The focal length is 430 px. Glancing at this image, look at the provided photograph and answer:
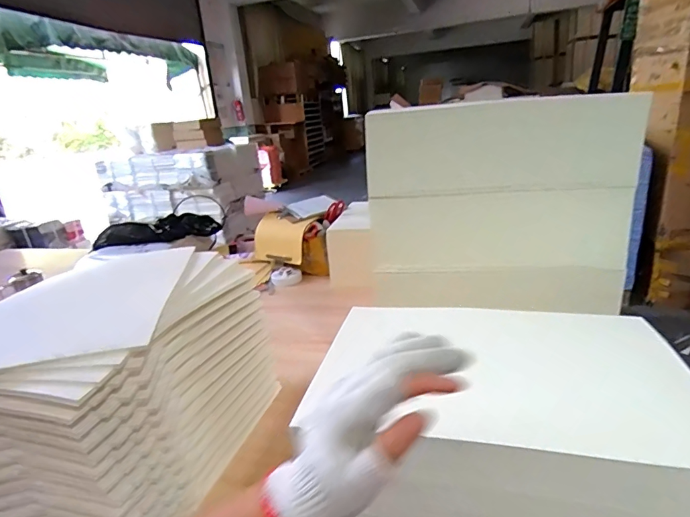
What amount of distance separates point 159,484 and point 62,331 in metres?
0.42

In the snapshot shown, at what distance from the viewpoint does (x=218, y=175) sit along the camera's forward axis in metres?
2.78

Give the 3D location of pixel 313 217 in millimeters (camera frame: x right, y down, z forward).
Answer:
(-97, -123, 1320)

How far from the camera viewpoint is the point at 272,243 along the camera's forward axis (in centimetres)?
134.5

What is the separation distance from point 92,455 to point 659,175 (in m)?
2.57

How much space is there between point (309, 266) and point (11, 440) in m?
0.90

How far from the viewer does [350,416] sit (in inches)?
11.06

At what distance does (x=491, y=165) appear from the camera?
61.9 cm

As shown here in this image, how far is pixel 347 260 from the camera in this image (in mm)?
1212

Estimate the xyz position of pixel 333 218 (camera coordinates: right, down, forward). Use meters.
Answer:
(-0.035, -0.120, 1.310)

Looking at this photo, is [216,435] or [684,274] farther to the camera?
[684,274]

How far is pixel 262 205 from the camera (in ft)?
4.49

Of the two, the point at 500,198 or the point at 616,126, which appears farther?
the point at 500,198

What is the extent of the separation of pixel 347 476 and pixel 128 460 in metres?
0.32

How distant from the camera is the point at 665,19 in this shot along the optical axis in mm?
2141

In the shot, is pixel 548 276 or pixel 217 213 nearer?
pixel 548 276

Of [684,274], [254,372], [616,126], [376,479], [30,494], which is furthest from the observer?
[684,274]

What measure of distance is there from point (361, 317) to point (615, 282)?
379mm

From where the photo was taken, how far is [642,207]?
88.41 inches

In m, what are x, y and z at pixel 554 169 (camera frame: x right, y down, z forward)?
(0.292, -0.125, 0.605)

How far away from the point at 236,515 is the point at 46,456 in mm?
305

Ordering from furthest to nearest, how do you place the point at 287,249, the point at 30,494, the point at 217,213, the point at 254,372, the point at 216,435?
1. the point at 217,213
2. the point at 287,249
3. the point at 254,372
4. the point at 216,435
5. the point at 30,494

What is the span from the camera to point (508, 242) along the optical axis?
2.177 feet
